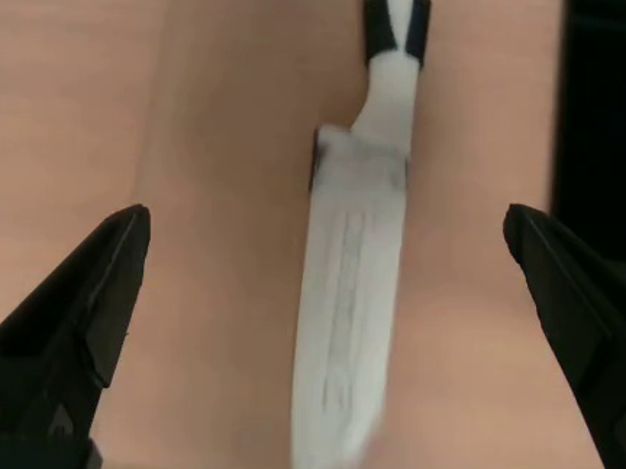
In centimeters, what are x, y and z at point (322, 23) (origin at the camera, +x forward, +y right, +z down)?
(23.6, 0.5, -10.5)

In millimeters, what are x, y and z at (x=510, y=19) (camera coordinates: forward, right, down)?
(239, 99, -108)

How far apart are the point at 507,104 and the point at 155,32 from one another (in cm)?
17.7

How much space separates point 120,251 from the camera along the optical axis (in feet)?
0.348

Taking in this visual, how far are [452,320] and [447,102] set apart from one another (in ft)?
0.342

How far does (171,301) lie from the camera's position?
214mm

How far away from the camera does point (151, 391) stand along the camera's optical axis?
0.208m

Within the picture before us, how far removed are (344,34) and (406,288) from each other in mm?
129

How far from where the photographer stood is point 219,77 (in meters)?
0.230

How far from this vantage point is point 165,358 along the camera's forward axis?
21.0cm

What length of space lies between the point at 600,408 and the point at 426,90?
173mm

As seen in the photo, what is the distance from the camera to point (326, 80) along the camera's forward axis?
0.762ft

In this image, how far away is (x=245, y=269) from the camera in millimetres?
217

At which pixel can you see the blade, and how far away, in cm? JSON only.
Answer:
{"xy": [348, 301], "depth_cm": 20.7}

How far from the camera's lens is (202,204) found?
0.724 feet
